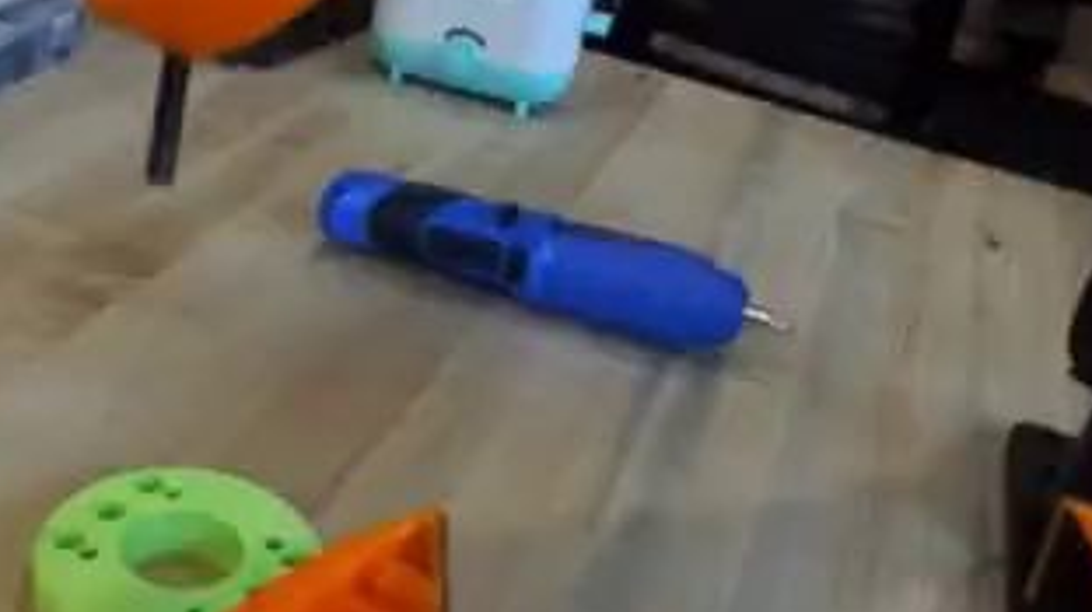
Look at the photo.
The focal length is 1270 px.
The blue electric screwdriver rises 41 millimetres from the table.
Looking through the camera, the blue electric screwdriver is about 571 millimetres away.
